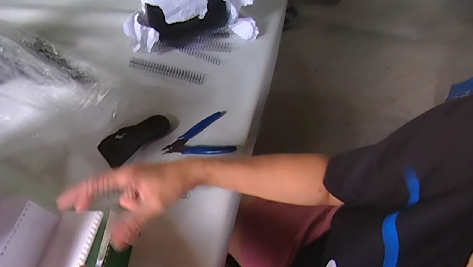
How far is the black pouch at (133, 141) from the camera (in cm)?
48.2
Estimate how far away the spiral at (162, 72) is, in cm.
57.3
